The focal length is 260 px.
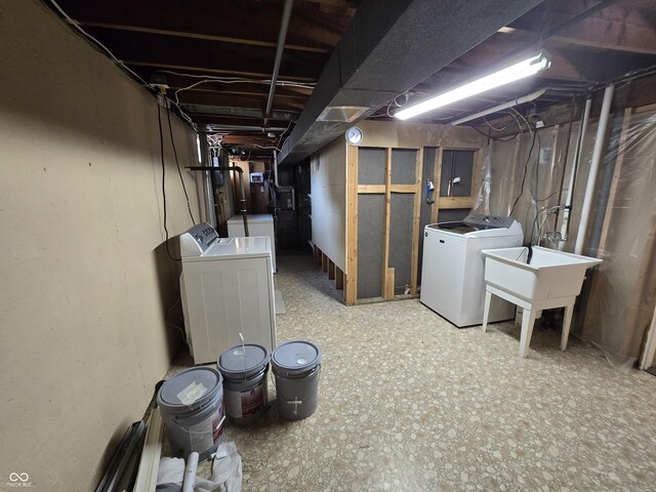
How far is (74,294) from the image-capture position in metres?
1.14

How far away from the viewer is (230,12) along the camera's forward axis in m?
1.37

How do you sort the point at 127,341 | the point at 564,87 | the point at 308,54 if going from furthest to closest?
the point at 564,87 > the point at 308,54 > the point at 127,341

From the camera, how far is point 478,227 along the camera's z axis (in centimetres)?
301

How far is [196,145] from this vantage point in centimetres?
336

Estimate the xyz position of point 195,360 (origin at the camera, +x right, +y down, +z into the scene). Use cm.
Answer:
(-112, 96, 220)

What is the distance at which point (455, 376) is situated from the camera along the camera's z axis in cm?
207

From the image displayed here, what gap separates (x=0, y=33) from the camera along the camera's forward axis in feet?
2.86

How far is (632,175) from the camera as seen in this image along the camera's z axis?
211cm

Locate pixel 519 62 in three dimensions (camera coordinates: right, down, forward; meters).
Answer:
(1.08, -1.04, 1.47)

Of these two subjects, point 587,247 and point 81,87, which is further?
point 587,247

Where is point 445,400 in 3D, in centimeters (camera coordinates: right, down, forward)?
(83, 108, 184)

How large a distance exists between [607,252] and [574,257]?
236 millimetres

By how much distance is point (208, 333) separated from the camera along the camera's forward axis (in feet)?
7.13

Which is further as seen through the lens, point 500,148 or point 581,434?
point 500,148

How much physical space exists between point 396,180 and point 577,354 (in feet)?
7.94

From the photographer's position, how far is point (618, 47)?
159 cm

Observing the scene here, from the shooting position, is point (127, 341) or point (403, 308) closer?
point (127, 341)

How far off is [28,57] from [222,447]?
199cm

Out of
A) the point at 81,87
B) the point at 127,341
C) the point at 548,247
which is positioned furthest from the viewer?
the point at 548,247

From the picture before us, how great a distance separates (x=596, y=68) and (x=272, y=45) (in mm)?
2504

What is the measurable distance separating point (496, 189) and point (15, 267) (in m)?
4.11

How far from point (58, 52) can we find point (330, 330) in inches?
106
